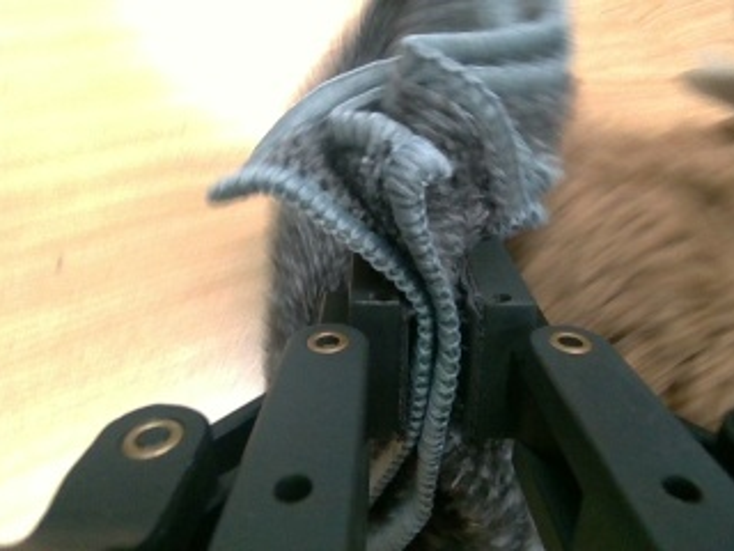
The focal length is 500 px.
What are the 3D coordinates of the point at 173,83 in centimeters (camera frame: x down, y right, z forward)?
(-9.0, -9.0, 23.7)

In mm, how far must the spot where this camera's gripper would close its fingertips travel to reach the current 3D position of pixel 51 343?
134

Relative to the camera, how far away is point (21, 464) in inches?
5.96

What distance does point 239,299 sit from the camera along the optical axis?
18.7 centimetres

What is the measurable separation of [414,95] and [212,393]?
0.120 m

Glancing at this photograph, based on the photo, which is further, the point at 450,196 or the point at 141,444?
the point at 450,196

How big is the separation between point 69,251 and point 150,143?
0.059 m

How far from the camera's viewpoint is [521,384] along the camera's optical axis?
80mm

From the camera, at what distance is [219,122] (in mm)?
228

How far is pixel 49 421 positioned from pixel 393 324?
0.132 meters

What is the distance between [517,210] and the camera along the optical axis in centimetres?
10.6

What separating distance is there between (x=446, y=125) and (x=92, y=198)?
16.1 centimetres

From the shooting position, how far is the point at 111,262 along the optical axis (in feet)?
0.616

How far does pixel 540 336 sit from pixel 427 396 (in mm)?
26

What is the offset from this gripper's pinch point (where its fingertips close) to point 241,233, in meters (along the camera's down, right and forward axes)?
(-0.012, -0.059, 0.094)

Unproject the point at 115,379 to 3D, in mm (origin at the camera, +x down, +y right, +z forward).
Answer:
(34, -82, 167)

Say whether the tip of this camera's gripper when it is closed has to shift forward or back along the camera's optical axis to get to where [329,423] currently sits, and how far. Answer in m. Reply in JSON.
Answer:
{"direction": "back", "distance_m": 0.047}

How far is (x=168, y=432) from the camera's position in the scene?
63 millimetres

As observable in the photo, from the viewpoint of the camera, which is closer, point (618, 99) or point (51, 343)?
point (51, 343)

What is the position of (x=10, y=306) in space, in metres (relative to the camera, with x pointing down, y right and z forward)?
(0.011, -0.122, 0.175)

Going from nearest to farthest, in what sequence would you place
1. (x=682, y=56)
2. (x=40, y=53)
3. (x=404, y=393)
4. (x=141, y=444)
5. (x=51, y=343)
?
(x=141, y=444)
(x=404, y=393)
(x=51, y=343)
(x=40, y=53)
(x=682, y=56)

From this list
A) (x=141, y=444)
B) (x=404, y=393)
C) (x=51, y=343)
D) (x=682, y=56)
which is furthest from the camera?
(x=682, y=56)

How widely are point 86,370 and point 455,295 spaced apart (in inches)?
5.33

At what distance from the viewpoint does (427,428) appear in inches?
3.67

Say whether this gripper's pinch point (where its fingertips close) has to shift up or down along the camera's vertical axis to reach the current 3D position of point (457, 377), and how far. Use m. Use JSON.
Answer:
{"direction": "down", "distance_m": 0.024}

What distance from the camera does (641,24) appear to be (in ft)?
1.055
